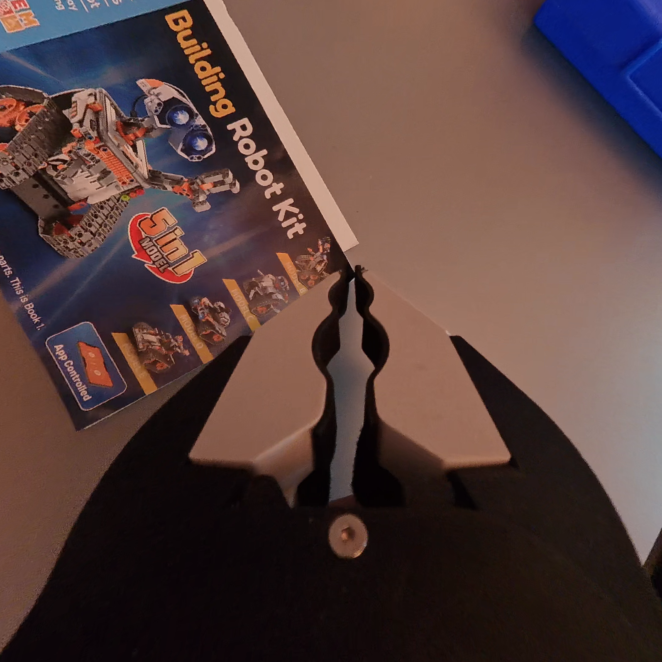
[request] Can you tell how far pixel (188, 273) is from the camera? Tell me briefly.
[reply] Depth: 5.8 inches.
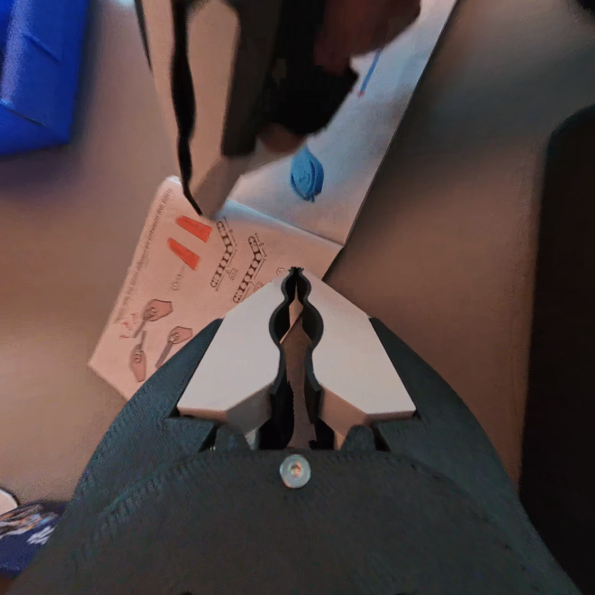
[request] Can you tell how far pixel (16, 561) is from the camera? Tell me briefly.
[reply] Depth: 5.7 inches.
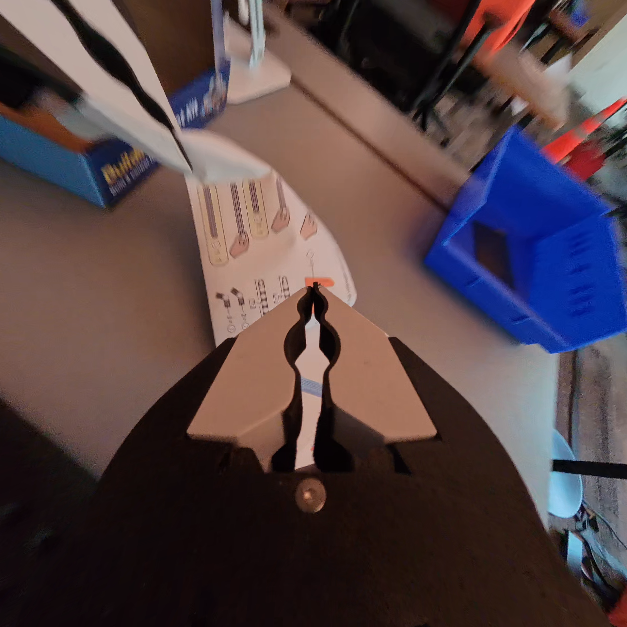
[request] Can you tell how far pixel (205, 299) is from the camera? Tell me briefly.
[reply] Depth: 9.2 inches.
